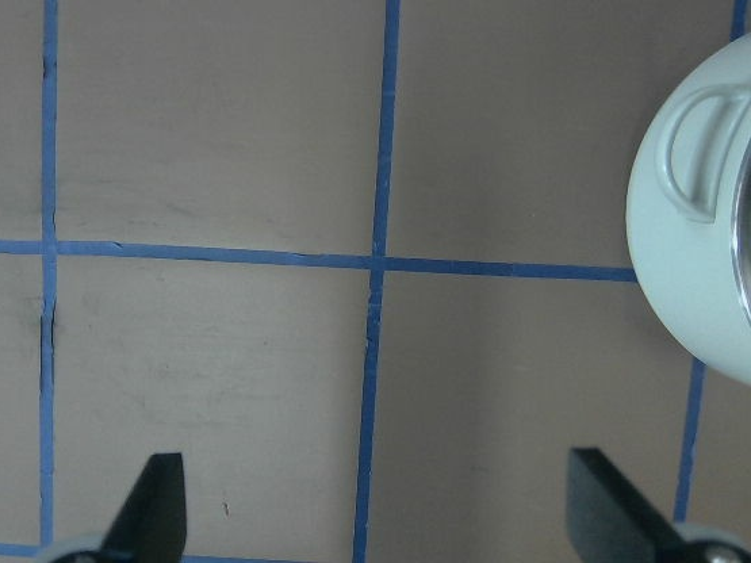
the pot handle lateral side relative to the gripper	right
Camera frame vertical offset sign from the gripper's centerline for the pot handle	up
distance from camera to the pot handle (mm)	342
